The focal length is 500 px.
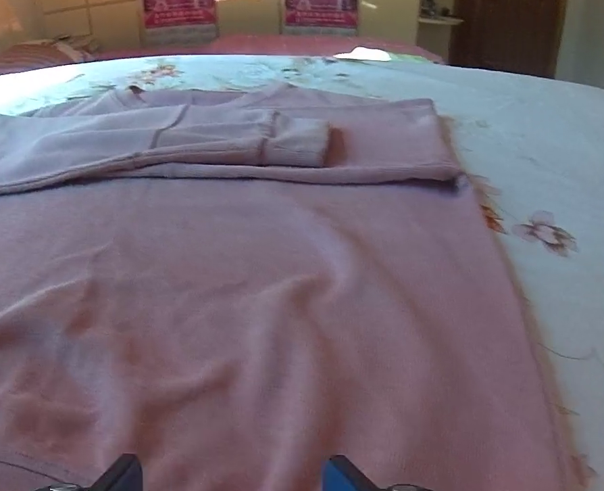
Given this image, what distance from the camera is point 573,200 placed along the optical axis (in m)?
0.412

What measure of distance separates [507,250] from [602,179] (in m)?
0.221

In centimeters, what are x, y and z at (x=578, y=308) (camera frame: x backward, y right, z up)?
(-29.2, 18.1, -3.2)

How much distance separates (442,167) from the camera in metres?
0.386

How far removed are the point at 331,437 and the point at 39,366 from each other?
0.474ft

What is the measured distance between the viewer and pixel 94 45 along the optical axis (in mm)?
2466

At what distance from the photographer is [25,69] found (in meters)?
1.729

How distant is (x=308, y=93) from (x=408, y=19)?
2.479 meters

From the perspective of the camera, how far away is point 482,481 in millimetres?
182

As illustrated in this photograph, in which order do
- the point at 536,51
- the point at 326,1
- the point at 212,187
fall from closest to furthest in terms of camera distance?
the point at 212,187 → the point at 326,1 → the point at 536,51

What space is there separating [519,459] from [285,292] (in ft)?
0.494

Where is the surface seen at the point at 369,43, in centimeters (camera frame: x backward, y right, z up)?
(-211.7, 31.4, 90.4)

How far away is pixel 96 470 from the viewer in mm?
176

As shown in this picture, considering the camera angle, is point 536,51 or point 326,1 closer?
point 326,1

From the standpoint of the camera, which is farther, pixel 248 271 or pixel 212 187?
pixel 212 187

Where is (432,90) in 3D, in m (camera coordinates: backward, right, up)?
(-0.627, 0.172, 0.206)

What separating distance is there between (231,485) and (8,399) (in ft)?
0.376

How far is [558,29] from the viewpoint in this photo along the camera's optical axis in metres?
3.109

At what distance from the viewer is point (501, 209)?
15.15 inches

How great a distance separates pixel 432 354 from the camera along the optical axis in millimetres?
241

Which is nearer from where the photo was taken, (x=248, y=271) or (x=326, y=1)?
(x=248, y=271)

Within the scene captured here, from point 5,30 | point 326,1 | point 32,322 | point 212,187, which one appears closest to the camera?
point 32,322

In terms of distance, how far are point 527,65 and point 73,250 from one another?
3.715 metres
